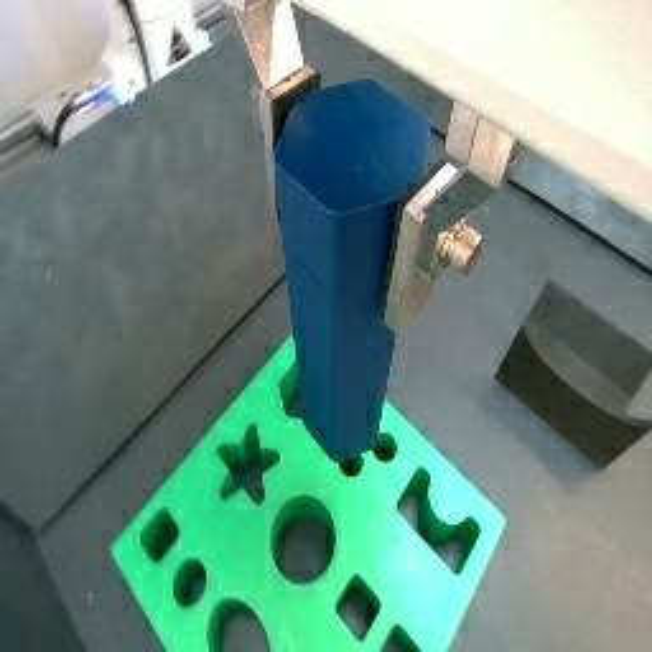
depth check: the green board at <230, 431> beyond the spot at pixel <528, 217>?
no
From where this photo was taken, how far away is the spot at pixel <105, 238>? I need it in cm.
38.1
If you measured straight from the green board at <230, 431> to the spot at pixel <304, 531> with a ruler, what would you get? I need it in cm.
9.7
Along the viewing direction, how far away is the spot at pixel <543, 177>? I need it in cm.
57.8
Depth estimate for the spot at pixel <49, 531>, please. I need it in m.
0.376
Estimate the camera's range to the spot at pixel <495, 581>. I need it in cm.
35.1
